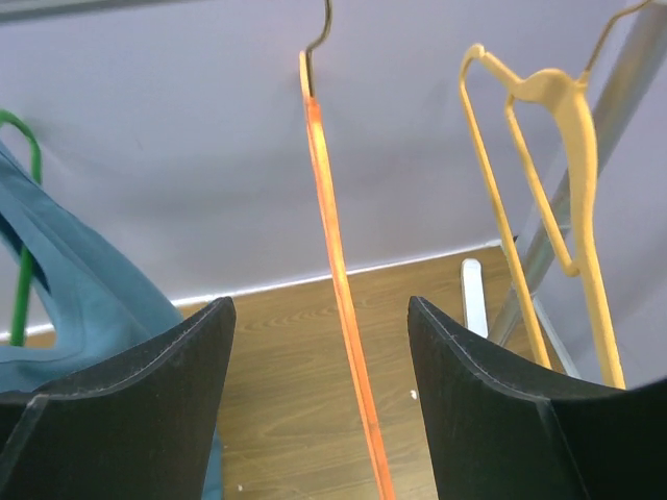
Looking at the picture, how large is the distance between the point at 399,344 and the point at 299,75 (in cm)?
41.9

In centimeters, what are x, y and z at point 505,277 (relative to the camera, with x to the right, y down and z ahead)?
(29.2, 4.4, 70.1)

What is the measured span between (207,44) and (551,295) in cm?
60.5

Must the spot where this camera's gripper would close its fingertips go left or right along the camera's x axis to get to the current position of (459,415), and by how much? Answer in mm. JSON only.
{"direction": "right", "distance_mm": 32}

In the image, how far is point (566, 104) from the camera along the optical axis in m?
0.214

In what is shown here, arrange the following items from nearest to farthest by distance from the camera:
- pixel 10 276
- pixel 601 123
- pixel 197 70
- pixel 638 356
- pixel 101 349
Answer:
pixel 601 123, pixel 101 349, pixel 197 70, pixel 638 356, pixel 10 276

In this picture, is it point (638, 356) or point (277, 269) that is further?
point (277, 269)

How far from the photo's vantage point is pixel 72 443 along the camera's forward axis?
5.9cm

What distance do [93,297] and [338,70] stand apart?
12.92 inches

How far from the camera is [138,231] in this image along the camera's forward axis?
1.860ft

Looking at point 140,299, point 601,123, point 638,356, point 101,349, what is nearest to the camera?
point 601,123

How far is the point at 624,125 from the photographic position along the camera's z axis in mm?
229

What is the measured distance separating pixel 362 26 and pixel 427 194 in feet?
0.906

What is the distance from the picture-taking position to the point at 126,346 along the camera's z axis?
37.4 cm

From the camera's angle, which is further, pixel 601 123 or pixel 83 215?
pixel 83 215

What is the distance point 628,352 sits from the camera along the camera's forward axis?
51.6 centimetres

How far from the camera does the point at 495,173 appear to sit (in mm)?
602

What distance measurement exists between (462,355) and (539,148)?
577mm

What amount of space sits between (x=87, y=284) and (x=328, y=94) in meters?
0.310

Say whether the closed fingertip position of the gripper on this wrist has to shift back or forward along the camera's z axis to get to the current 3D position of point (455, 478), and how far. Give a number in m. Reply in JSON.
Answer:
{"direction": "back", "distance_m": 0.059}

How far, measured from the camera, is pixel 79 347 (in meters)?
0.318

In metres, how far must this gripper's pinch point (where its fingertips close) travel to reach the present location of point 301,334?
0.532

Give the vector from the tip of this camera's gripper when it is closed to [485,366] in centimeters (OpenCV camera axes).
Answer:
(3.6, 0.3, -6.7)

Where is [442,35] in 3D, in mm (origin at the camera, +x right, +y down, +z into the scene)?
(110, -225, 422)

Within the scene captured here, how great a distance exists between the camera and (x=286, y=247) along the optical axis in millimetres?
654

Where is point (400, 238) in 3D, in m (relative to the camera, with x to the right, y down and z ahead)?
(0.108, -0.024, 0.687)

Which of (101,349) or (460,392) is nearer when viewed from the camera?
(460,392)
